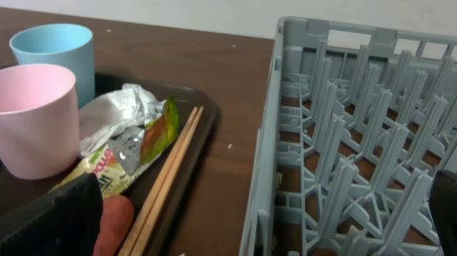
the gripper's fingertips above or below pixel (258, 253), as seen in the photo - above
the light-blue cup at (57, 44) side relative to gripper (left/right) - left
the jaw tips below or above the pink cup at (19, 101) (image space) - below
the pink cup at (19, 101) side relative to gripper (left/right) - left
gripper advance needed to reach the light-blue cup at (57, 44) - 11in
